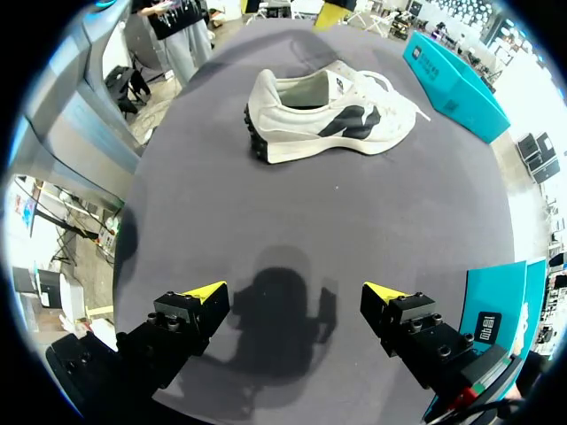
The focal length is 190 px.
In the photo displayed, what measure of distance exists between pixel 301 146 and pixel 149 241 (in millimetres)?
268

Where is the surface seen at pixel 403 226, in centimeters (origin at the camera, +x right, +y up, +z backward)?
(16.0, -1.3, -24.5)

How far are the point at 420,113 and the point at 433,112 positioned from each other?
0.073m

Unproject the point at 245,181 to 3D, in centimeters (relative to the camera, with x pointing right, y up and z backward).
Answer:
(-7.0, 5.1, -25.0)

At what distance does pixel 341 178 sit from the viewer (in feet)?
0.847

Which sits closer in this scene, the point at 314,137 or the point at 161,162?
the point at 314,137

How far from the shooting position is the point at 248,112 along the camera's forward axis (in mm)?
196

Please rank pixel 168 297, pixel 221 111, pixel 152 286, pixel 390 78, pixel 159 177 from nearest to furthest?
pixel 168 297
pixel 152 286
pixel 159 177
pixel 221 111
pixel 390 78

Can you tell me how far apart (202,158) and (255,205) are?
0.401ft

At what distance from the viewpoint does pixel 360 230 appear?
0.788 feet

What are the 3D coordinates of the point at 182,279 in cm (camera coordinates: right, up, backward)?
(-15.4, -8.4, -21.1)

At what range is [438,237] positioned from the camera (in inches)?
9.56

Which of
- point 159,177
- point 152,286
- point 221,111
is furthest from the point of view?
point 221,111

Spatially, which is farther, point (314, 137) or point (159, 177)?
point (159, 177)

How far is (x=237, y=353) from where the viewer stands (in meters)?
0.190

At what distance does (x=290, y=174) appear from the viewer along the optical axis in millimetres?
256

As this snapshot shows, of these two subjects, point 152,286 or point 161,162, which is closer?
point 152,286

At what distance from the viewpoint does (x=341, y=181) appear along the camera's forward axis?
0.257m

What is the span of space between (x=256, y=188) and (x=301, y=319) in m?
0.182

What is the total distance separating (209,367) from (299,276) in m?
0.193

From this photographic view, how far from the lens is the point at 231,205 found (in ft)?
0.788

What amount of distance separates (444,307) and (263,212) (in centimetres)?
33.5

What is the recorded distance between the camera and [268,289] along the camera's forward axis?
21.6 centimetres
